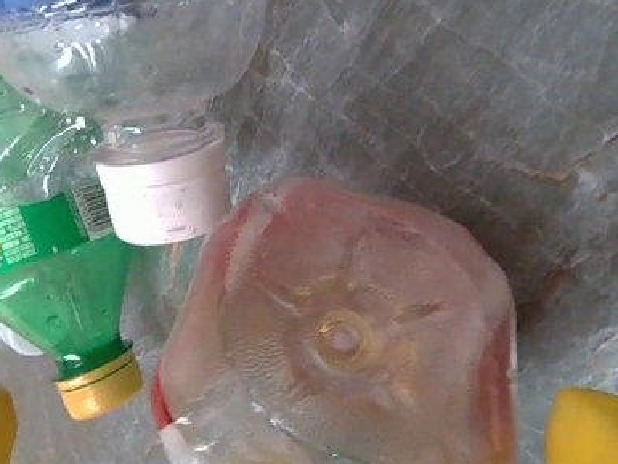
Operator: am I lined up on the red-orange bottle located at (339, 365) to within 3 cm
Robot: Yes
